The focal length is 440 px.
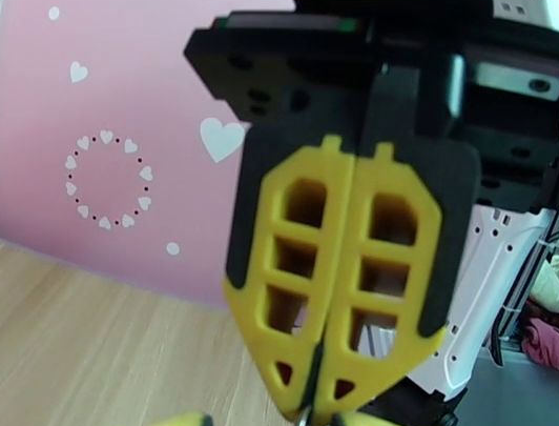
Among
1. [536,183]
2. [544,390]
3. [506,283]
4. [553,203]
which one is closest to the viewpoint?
[536,183]

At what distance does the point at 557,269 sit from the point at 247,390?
0.81 m

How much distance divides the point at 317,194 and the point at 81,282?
630 millimetres

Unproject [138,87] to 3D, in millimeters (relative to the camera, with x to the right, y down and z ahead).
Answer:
(-217, -193, 637)

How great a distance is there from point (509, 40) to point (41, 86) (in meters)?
0.75

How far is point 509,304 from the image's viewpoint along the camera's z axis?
693 mm

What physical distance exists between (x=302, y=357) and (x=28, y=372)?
0.48m

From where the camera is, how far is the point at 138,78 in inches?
24.90

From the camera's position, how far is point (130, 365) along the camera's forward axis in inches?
19.84

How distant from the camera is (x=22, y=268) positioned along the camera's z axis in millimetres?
614

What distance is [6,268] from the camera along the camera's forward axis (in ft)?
1.97

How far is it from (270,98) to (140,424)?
0.43 m

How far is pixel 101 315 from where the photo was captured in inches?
22.71

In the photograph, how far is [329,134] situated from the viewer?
0.316 ft

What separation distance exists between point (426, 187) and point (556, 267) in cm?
104.3

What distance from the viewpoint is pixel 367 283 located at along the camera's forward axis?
0.10 metres

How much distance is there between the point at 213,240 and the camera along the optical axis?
2.317ft

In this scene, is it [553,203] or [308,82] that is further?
[553,203]

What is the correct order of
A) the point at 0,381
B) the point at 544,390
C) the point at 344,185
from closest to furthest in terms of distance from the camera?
the point at 344,185
the point at 0,381
the point at 544,390

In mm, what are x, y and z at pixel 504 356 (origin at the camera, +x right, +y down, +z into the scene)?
(419, 264, 703)

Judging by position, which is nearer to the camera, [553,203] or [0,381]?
[553,203]

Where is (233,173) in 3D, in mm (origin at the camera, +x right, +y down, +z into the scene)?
(-69, -60, 668)
